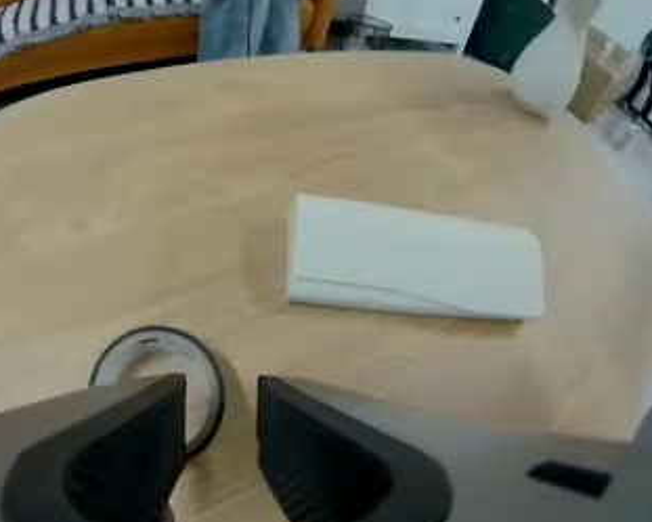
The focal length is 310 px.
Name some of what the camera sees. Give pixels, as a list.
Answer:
- ring (156, 372)

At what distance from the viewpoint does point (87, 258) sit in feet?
0.442

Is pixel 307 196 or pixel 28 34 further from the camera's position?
pixel 28 34

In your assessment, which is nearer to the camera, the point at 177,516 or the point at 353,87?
the point at 177,516

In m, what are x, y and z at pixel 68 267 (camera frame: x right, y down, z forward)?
(-0.131, 0.006, 0.128)

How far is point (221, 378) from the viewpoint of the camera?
0.413 ft

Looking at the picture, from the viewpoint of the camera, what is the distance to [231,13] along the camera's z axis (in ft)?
2.825

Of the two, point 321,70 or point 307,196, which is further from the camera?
point 321,70

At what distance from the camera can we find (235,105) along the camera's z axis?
9.94 inches

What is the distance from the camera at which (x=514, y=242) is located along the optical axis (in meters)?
0.192

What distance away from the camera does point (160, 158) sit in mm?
191

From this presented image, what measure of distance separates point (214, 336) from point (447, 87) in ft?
1.431

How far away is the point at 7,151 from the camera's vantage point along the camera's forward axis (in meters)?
0.152

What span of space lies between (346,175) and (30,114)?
0.282 m

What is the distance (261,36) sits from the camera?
3.276ft

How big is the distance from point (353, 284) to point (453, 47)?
2.473 m

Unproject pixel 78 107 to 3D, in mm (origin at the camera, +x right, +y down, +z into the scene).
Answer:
(-208, -136, 200)

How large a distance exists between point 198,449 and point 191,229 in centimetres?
11.3
